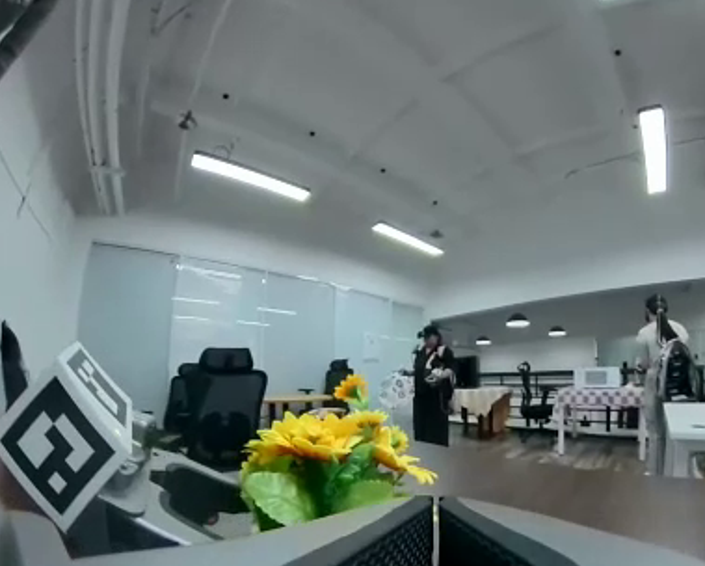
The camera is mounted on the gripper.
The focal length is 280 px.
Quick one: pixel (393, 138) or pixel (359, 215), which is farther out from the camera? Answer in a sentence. Of pixel (359, 215) and pixel (393, 138), the more remote from the camera is pixel (359, 215).
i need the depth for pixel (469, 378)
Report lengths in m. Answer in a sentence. The distance between the lens and pixel (469, 378) is 3.66 m.
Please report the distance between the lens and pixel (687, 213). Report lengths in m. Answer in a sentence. Pixel (687, 213) lies at roughly 2.11 m from the camera.
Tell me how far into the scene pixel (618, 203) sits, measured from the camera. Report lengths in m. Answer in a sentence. Looking through the camera, pixel (618, 203) is about 2.94 m away.
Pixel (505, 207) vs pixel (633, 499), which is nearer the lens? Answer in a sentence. Of pixel (633, 499) and pixel (505, 207), the one nearer the lens is pixel (633, 499).
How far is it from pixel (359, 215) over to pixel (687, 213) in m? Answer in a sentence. The direct distance between pixel (359, 215) and pixel (687, 213) works out to 4.94 m.
